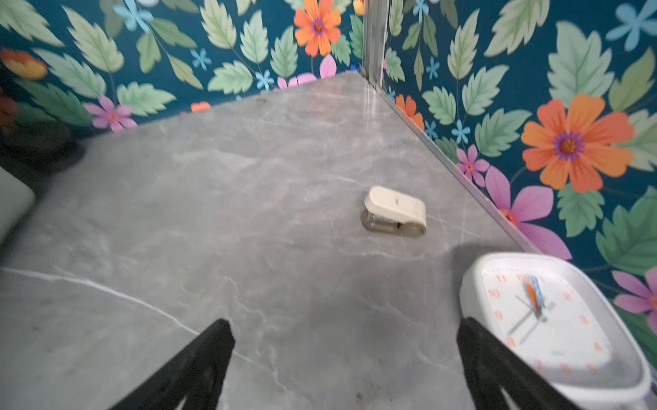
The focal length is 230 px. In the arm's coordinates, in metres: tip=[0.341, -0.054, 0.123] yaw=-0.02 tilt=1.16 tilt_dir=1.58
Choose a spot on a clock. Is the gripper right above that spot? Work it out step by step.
Clock: pixel (554, 319)
Where the gripper would land: (350, 362)
Error right in the picture ≈ 0.152 m
Error up in the picture ≈ 0.020 m
Picture right, in the arm's axes = (cos(yaw), sin(yaw)) = (cos(-0.02), sin(-0.02)) = (1.000, -0.020)
Picture up, in the arm's axes = (-sin(yaw), cos(yaw)) = (0.020, 1.000)
Move = error right · picture right + error up · picture up = 0.152 · (1.000, -0.020) + 0.020 · (0.020, 1.000) = (0.152, 0.017) m
Target = tip + move = (0.341, -0.054) + (0.152, 0.017) = (0.493, -0.037) m
Distance to move = √(0.152² + 0.017²) = 0.153 m
Lined up (within 0.02 m)? 0.153 ≥ 0.02, so no
